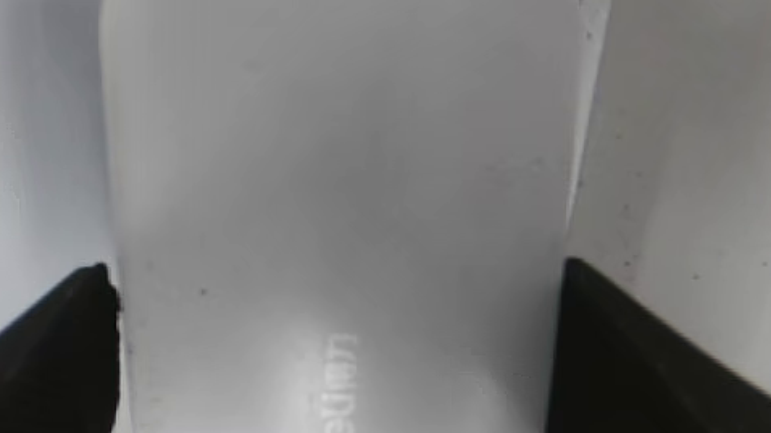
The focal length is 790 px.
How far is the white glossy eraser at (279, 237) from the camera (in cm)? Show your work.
Physical size: about 5.8 cm
Opposite edges: (116, 237), (563, 237)
Size in the image = 563 - 116 = 447 px
Distance = focal length * physical size / size in the image = 790 * 5.8 / 447 = 10.3 cm
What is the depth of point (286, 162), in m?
0.100
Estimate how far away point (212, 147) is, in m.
0.100
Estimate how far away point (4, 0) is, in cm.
13.1
